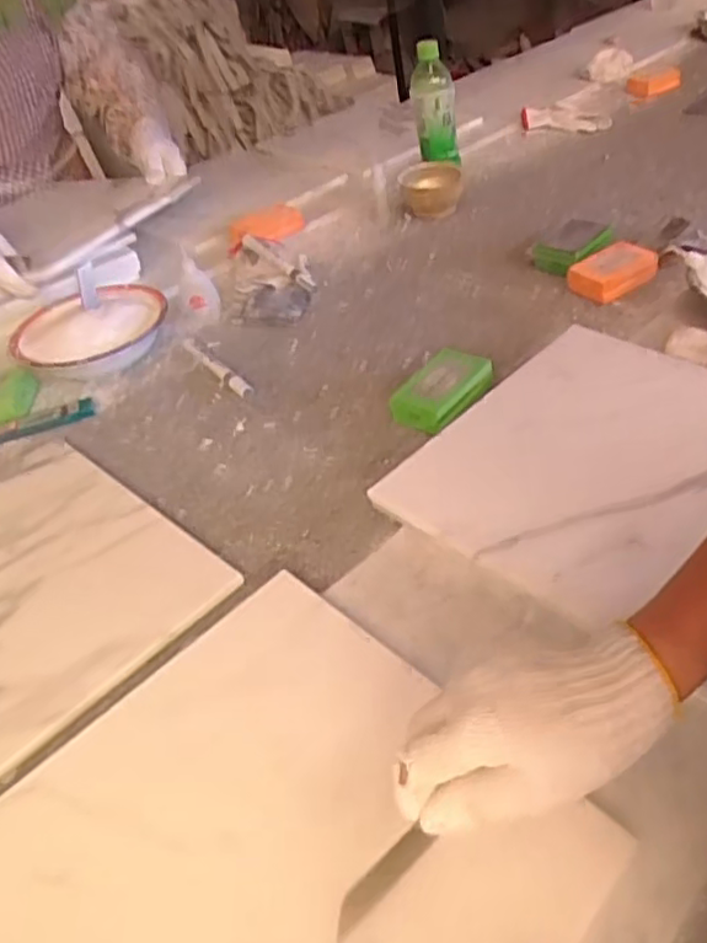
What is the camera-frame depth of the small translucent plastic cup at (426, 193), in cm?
111.5
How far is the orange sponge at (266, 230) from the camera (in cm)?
106.6
